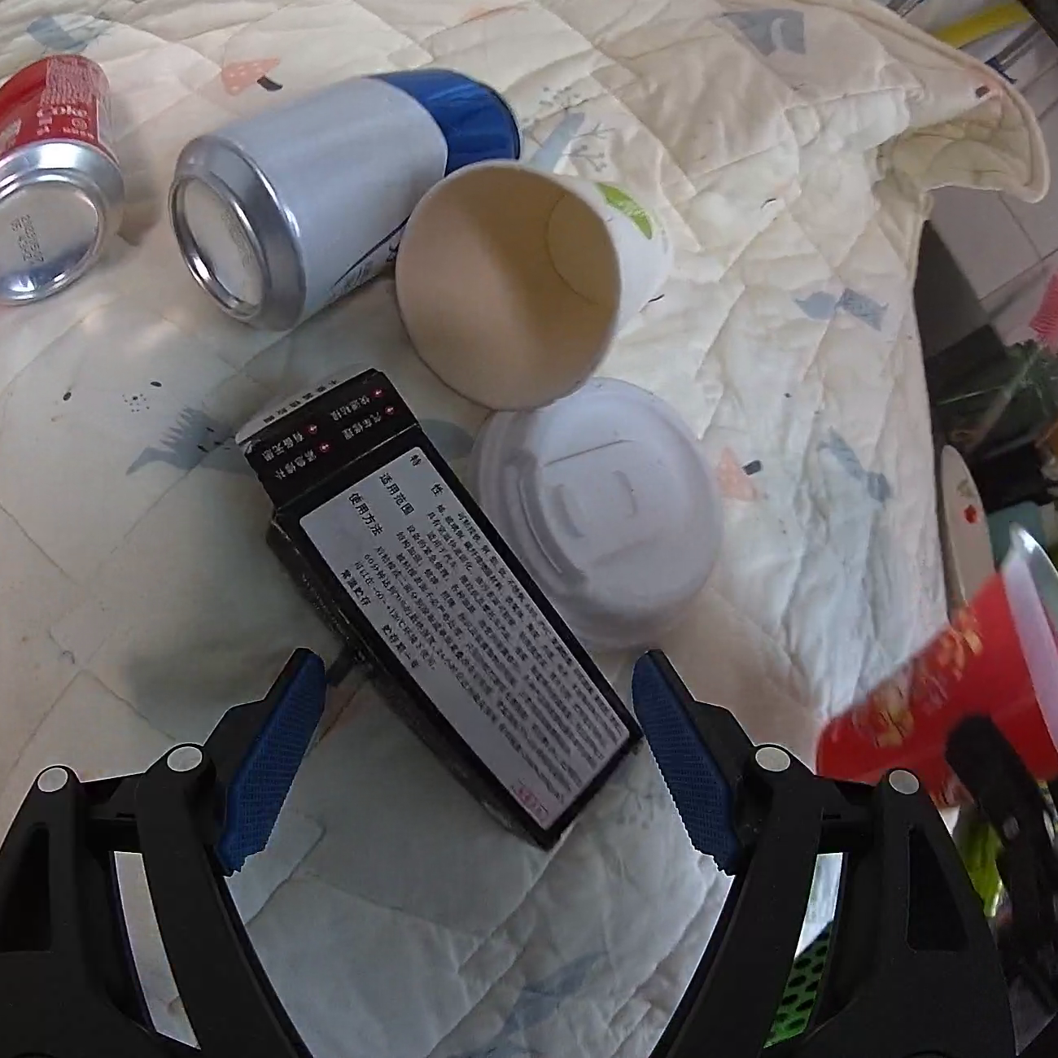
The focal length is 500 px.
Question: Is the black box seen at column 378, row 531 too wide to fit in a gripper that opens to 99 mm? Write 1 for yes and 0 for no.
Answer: 0

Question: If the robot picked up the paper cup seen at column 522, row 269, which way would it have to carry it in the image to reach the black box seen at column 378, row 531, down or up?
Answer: down

